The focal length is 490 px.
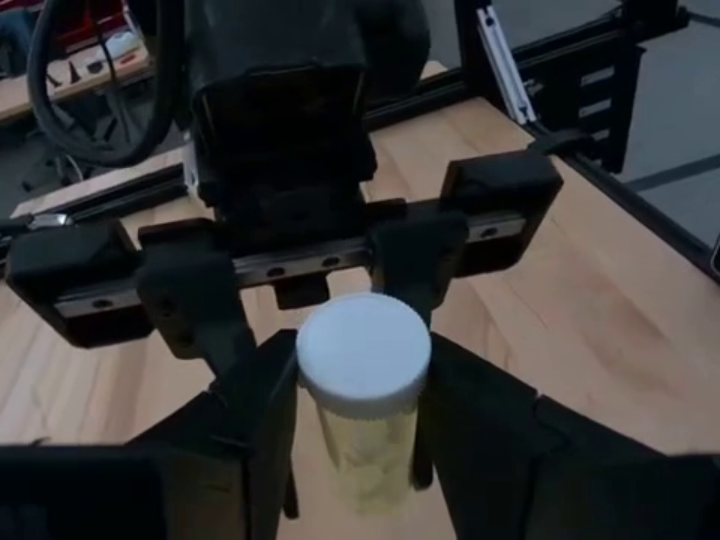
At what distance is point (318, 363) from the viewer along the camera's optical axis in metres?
0.092

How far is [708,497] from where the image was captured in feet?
0.127

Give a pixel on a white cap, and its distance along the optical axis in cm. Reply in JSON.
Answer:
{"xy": [360, 357], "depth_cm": 9.3}

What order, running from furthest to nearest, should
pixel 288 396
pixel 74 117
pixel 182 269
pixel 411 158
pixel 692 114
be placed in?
1. pixel 74 117
2. pixel 692 114
3. pixel 411 158
4. pixel 182 269
5. pixel 288 396

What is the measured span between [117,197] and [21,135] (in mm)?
3865

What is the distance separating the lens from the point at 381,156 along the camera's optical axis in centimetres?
61.8

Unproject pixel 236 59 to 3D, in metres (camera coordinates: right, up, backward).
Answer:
(-0.032, 0.054, -0.124)

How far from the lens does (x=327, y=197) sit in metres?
0.167

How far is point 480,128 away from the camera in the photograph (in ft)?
2.004

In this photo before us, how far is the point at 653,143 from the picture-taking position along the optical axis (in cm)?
192.1

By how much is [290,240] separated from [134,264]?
0.172 feet

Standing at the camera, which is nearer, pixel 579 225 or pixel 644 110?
pixel 579 225

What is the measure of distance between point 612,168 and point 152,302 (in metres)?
0.787

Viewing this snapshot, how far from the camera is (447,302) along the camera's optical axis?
1.321 ft

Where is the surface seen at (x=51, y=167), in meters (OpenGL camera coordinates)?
(-2.269, 0.758, -3.394)

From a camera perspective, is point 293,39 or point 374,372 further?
point 293,39

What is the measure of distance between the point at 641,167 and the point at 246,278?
1991mm

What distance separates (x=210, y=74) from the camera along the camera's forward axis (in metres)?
0.125
